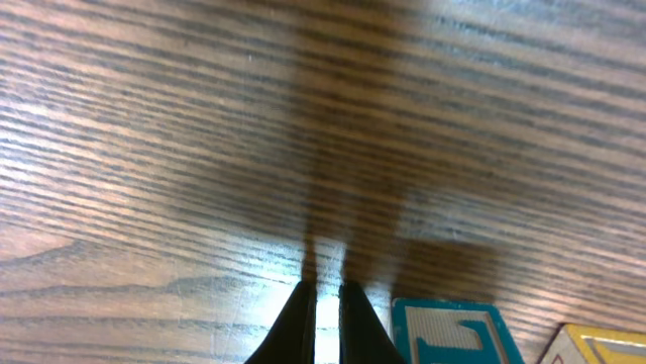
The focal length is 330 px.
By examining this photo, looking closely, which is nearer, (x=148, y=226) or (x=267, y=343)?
(x=267, y=343)

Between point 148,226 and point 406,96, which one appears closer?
point 406,96

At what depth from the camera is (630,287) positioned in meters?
0.09

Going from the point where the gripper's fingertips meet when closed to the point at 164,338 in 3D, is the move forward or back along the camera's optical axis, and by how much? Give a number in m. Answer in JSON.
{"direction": "forward", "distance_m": 0.019}

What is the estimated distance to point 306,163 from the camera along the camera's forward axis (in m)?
0.08

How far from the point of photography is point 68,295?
0.11m

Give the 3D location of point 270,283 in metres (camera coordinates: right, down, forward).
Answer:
(-0.016, 0.030, 0.098)

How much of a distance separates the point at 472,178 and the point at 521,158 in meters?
0.01

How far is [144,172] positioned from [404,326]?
0.08m

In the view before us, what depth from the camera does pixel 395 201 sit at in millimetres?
82

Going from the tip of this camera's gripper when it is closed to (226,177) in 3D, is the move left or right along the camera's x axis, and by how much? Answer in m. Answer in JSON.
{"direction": "left", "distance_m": 0.024}

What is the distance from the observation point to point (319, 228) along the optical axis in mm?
87

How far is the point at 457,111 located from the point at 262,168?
4.7 centimetres

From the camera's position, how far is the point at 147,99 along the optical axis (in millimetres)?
77

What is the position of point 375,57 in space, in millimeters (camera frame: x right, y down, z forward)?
(11, -26, 68)

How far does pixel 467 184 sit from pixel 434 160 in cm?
1.0

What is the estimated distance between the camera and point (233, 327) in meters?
0.11

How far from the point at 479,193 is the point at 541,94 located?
0.082 feet

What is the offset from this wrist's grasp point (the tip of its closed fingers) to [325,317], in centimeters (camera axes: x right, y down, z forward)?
(0.1, 0.8, 0.7)

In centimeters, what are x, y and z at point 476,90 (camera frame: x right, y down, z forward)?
(3.2, -1.9, 6.8)

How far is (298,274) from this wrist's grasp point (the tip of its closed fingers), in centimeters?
1.0

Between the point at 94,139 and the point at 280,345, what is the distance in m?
0.07

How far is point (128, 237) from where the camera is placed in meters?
0.10

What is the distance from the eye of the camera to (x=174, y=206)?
8.9cm
